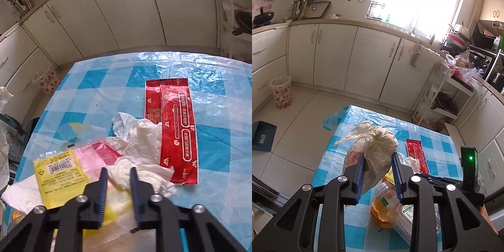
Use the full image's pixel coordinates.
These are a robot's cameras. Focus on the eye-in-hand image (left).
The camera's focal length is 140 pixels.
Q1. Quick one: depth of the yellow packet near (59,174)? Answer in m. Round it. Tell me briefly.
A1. Maybe 0.12 meters.

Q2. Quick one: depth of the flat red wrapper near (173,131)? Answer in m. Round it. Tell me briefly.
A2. Maybe 0.15 meters.

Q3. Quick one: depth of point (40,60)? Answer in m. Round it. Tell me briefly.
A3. Maybe 1.06 meters.

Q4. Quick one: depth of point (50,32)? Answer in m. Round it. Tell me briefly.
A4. Maybe 0.88 meters.

